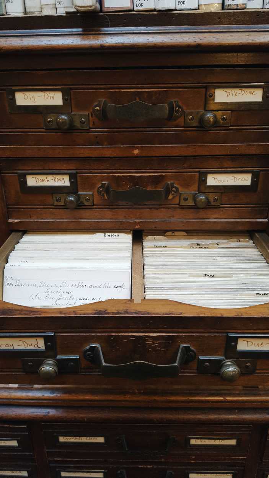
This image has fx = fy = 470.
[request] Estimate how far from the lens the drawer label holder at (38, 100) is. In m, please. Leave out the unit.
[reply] 0.589
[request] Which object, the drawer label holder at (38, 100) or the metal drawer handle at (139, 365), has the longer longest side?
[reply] metal drawer handle
